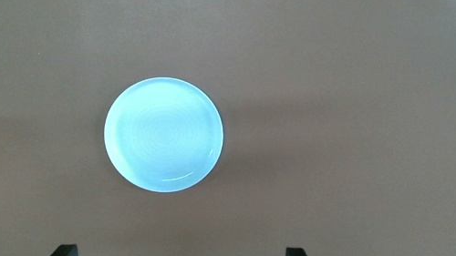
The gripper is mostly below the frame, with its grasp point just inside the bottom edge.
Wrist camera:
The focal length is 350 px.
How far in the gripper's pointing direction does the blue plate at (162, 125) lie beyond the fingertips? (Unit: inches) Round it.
~16 inches

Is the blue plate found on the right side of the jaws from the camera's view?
no

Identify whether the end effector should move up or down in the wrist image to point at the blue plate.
up

